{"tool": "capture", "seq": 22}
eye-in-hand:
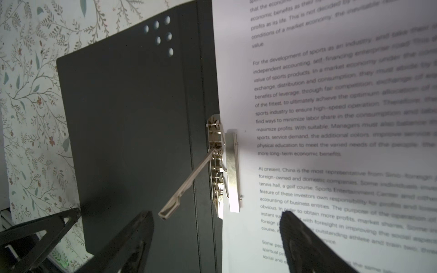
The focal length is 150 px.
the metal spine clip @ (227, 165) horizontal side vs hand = right
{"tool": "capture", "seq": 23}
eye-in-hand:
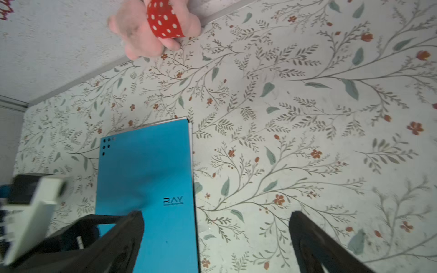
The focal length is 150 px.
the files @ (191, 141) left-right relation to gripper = left
